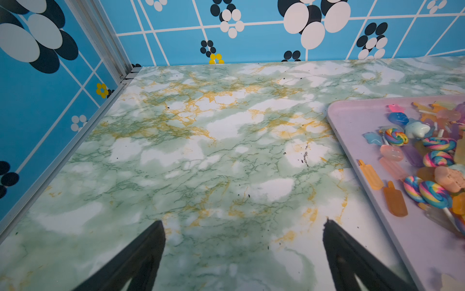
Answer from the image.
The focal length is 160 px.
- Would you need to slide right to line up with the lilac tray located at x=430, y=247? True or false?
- True.
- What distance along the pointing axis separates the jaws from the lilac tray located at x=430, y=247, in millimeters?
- 26 mm.
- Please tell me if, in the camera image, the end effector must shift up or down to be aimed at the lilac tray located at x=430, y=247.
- Down.
